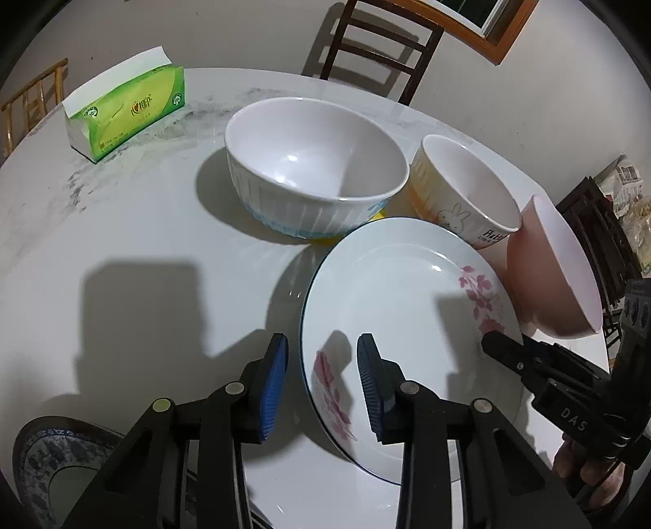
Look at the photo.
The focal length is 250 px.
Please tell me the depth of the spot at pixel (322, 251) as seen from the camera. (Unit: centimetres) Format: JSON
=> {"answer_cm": 16.9}
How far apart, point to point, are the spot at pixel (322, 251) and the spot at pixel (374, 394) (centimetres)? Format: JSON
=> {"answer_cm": 10.9}
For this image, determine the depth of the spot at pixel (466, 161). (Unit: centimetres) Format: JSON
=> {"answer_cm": 20.8}
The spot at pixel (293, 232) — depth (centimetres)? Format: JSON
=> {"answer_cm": 14.2}
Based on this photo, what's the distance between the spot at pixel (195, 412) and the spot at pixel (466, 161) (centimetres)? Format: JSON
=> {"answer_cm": 28.8}
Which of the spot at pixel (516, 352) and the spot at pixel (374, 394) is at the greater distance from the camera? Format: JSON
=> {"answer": "spot at pixel (516, 352)"}
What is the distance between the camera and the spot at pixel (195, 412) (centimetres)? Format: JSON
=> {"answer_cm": 6.6}
